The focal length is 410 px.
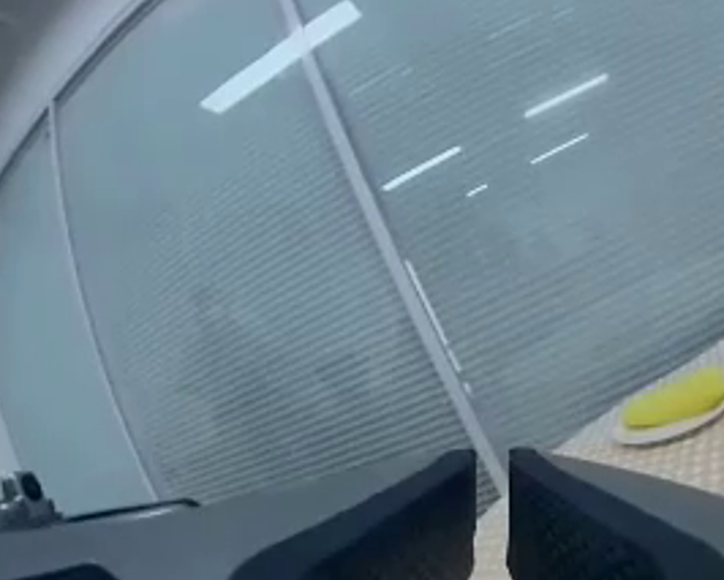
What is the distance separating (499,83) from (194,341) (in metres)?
0.99

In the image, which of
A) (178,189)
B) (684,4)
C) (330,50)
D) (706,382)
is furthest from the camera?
(178,189)

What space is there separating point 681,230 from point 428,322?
1.826ft

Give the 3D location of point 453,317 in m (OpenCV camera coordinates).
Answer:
(0.186, 0.058, 0.841)

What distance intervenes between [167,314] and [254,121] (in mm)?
573

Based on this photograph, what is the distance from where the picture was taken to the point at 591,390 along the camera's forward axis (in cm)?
72.7

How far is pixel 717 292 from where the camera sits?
60.3 centimetres

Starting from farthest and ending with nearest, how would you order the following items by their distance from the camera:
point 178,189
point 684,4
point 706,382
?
point 178,189
point 684,4
point 706,382

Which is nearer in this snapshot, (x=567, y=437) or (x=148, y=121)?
(x=567, y=437)

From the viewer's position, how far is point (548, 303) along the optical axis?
75.4 centimetres

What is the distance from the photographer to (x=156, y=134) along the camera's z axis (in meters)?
1.17

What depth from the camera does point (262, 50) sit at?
3.320 feet

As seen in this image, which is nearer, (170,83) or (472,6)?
(472,6)

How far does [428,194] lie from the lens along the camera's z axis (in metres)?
0.85

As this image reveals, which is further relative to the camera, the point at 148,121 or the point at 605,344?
the point at 148,121

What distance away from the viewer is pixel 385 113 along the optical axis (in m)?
0.88

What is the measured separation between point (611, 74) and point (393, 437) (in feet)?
3.02

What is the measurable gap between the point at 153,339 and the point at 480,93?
1.09m

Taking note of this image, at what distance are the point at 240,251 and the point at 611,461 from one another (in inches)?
36.05

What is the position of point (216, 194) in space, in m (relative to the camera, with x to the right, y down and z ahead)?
(-0.383, -0.238, 1.079)

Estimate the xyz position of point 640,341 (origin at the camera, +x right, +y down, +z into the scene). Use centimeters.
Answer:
(53.4, 11.5, 67.8)

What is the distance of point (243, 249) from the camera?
3.440ft

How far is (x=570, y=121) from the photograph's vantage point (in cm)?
70.6
